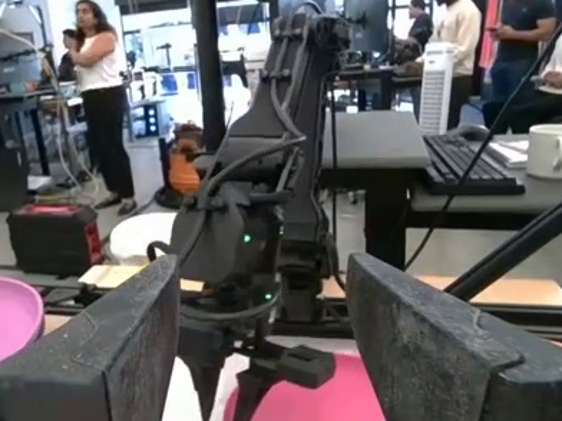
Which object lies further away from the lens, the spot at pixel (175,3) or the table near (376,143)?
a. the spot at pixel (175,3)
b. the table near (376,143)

a

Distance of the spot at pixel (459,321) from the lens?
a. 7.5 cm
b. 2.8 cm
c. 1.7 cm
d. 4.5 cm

a

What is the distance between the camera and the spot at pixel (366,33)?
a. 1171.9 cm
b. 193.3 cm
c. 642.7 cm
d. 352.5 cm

d

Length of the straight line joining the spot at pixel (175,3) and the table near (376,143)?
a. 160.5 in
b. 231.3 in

a

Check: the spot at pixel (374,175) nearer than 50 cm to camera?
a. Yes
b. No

b

